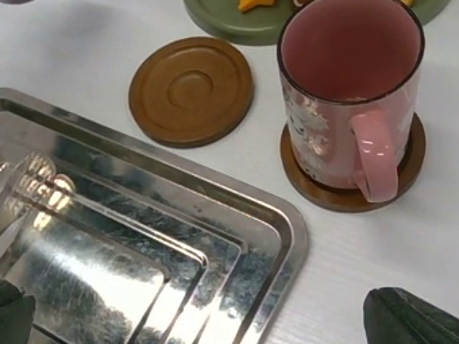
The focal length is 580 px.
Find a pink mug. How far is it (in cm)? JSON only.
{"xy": [351, 42], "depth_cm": 36.7}
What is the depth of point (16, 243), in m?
0.483
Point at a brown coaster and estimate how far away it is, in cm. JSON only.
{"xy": [335, 200], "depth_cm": 42.9}
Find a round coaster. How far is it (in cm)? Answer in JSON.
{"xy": [192, 82], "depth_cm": 50.5}
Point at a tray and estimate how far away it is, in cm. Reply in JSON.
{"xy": [165, 248], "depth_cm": 45.2}
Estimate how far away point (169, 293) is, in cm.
43.7
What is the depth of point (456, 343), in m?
0.101
